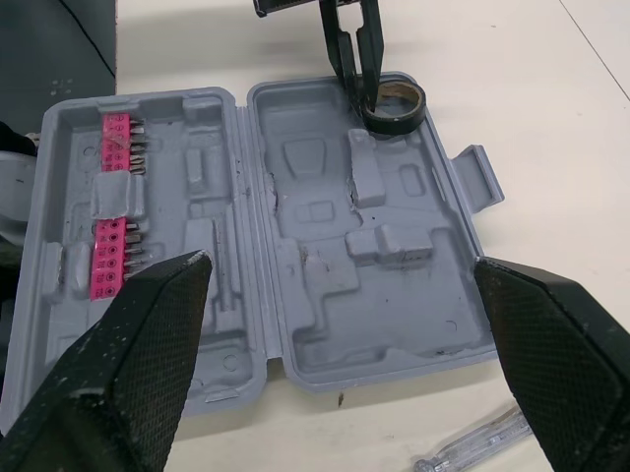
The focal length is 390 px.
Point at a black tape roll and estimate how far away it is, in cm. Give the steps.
Pixel: (384, 123)
Edges: (362, 108), (425, 108)
Size in the image = 425 - 362 = 63 px
True size ≈ 4.2 cm
Depth = focal length · true size / size in the image = 390 · 4.2 / 63 = 26.0 cm
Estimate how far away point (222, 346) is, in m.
0.20
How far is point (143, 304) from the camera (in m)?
0.07
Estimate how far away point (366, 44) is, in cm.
23.1
